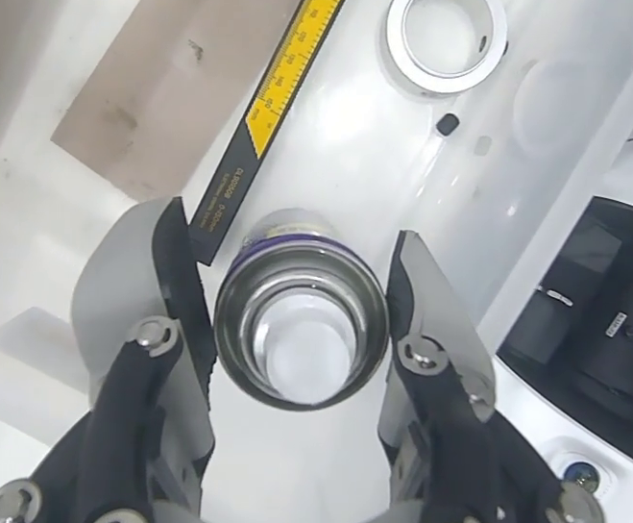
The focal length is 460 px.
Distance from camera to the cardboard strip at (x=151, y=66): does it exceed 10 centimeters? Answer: yes
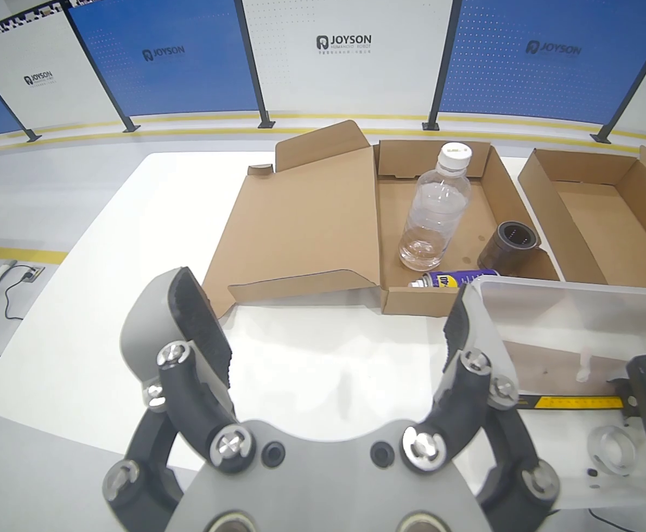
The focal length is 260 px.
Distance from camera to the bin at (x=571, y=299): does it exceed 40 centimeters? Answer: no
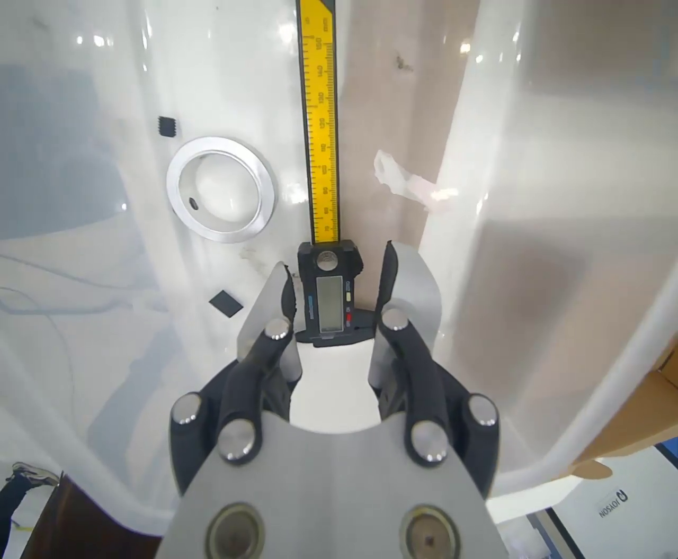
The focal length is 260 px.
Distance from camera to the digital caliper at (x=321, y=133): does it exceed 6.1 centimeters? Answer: yes
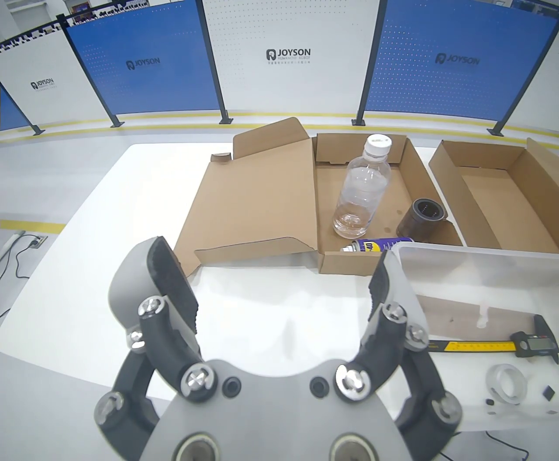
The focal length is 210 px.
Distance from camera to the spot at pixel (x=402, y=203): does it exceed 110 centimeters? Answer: no
